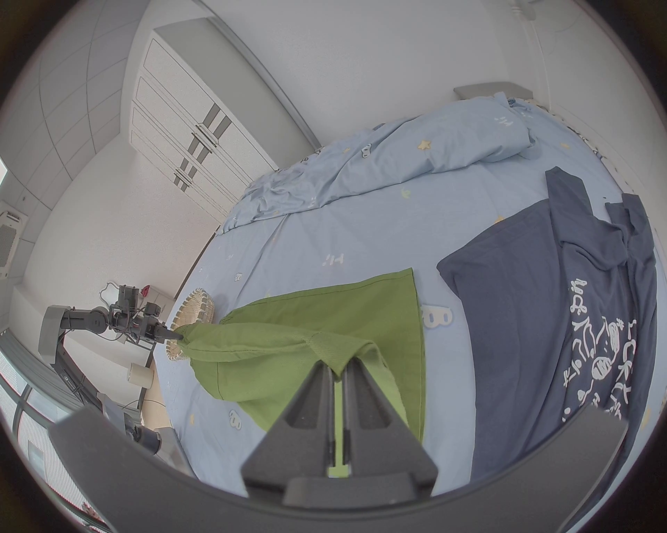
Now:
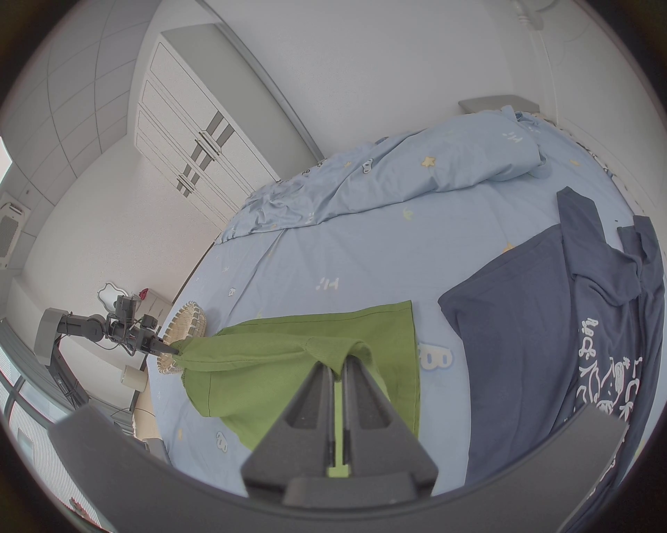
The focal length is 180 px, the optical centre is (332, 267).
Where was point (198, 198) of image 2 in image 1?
[195, 191]
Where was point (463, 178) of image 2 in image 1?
[457, 159]
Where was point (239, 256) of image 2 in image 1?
[242, 243]
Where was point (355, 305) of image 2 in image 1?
[361, 276]
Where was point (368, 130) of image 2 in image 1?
[365, 118]
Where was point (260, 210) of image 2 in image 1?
[261, 198]
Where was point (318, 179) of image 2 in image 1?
[317, 165]
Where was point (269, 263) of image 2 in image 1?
[274, 246]
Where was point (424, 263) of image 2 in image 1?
[422, 235]
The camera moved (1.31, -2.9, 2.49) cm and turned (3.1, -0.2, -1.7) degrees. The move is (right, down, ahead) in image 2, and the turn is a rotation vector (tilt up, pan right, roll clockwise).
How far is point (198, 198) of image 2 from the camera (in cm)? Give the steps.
Match in image 1: (195, 191)
Lens distortion: too large to triangulate
Depth ≈ 174.1 cm
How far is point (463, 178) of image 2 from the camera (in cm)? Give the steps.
Match in image 1: (457, 159)
Lens distortion: too large to triangulate
Depth ≈ 31.2 cm
